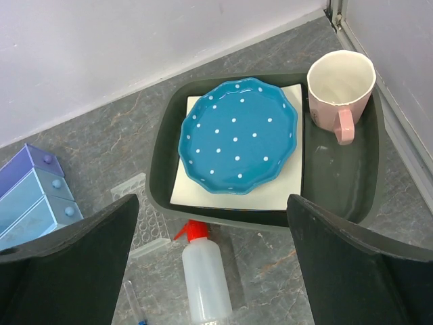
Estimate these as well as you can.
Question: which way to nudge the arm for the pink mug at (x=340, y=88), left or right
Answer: right

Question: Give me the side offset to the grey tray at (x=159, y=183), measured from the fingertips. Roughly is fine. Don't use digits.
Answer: left by four inches

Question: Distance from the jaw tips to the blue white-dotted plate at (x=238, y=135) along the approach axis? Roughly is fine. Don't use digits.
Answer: nine inches

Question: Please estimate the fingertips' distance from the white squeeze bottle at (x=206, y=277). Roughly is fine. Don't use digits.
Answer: ten inches

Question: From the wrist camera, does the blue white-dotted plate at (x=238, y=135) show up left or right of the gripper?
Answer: right

